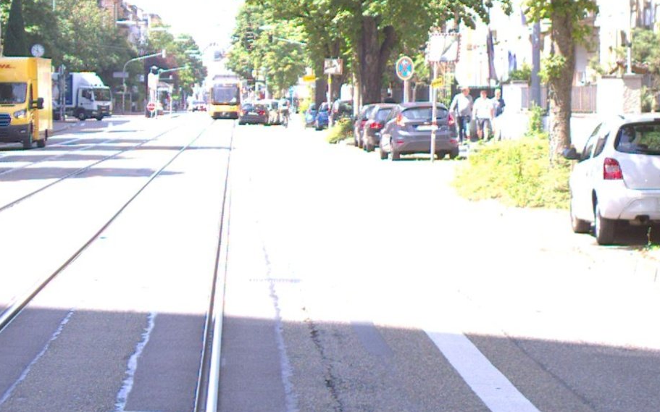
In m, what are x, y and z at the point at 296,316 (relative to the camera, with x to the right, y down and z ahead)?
(-0.24, 0.80, 18.09)

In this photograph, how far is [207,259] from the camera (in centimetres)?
2405

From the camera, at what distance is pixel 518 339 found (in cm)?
1685

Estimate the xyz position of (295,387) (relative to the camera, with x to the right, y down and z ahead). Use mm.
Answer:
(-185, 981, 13547)

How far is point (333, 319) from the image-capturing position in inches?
699

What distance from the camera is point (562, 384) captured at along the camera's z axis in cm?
1429

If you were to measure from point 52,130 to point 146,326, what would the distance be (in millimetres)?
57756

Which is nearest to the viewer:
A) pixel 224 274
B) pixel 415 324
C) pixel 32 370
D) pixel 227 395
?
pixel 227 395

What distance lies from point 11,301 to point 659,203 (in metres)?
10.9

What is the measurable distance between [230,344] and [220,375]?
2.16 meters

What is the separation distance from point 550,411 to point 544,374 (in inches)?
69.4

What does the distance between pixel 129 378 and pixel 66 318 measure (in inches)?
156

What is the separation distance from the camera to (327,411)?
1266 centimetres

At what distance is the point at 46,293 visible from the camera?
19777 millimetres

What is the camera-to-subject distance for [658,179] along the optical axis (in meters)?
27.9

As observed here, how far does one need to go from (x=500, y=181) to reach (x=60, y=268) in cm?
1932

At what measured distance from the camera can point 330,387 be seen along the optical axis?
44.7ft

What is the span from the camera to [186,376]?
1396cm

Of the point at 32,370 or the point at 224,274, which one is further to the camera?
the point at 224,274

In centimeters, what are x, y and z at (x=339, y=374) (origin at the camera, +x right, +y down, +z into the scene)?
(5, 96, 1428)

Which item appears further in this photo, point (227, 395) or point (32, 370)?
point (32, 370)

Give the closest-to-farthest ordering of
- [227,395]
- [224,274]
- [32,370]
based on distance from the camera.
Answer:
[227,395]
[32,370]
[224,274]
